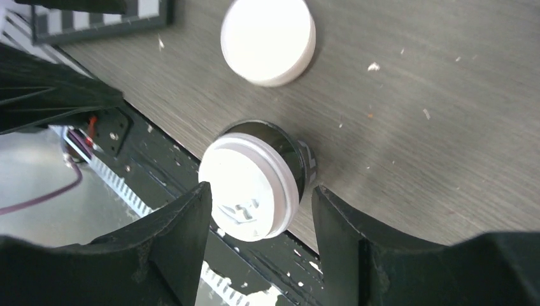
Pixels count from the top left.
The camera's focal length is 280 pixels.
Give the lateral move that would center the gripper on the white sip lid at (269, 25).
6 millimetres right
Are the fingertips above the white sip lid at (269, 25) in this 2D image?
no
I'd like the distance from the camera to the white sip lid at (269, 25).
269 millimetres
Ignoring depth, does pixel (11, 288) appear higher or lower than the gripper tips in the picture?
lower
